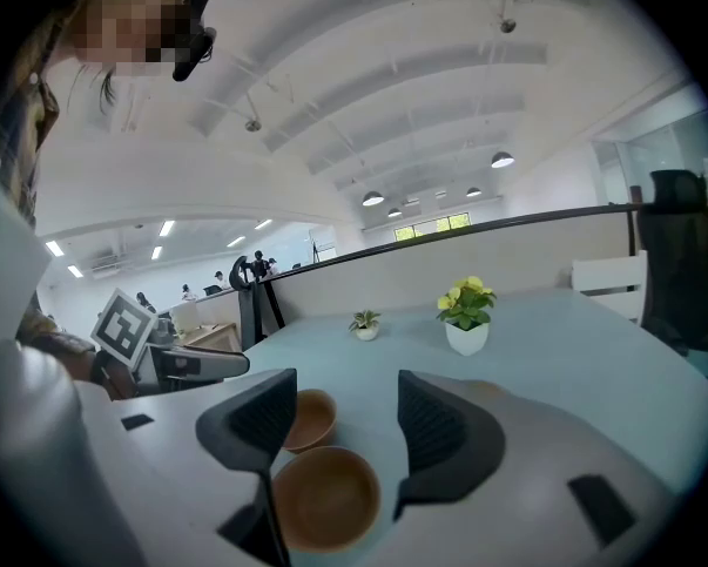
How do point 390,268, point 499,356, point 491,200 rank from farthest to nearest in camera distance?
point 491,200
point 390,268
point 499,356

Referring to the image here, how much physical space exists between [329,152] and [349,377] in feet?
14.454

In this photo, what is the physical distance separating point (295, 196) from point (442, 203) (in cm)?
412.3

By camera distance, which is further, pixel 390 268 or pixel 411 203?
pixel 411 203

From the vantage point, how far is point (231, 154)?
2.268 m

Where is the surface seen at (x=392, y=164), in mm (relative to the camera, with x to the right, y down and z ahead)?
(1029, -3096, 4063)

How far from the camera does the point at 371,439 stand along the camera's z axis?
0.664 feet

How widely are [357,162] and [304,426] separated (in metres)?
4.830

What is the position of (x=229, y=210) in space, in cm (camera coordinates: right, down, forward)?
(-197.8, -117.1, 233.2)

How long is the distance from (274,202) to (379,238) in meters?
3.513

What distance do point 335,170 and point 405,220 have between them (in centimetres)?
256.1

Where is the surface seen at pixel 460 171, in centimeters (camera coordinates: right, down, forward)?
(312.0, -323.0, 419.2)

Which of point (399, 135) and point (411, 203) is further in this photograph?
point (411, 203)

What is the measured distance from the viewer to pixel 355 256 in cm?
72.2

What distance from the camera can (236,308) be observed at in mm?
1119

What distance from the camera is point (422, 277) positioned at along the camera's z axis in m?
0.630

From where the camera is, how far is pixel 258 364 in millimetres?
487

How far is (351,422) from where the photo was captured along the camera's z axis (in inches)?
9.51

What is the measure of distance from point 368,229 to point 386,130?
3.060 meters

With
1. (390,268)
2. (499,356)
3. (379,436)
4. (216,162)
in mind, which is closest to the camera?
(379,436)

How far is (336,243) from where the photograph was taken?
16.611 feet

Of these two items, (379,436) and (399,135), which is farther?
(399,135)

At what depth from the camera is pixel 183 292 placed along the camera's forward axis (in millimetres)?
3712
